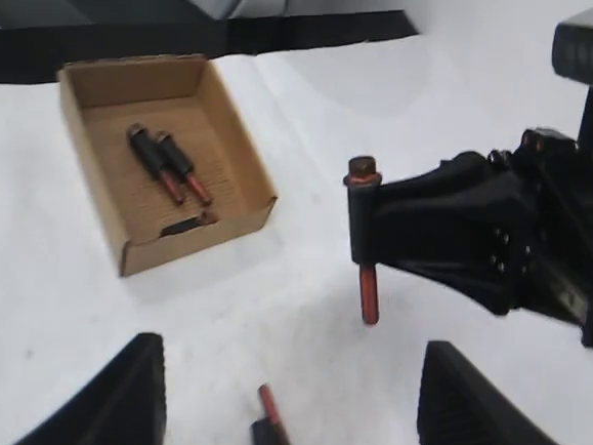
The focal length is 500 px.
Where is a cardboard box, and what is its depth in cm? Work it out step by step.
Pixel: (199, 234)
Edges: (135, 58), (203, 249)
Size in pixels = √((203 - 135)² + (249 - 58)²) = 203 px
Actual size ≈ 17.7 cm
Depth = focal length × actual size / size in pixels = 500 × 17.7 / 203 = 43.6 cm
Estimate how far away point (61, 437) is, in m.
0.088
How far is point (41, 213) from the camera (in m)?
0.413
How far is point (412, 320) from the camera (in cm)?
46.8
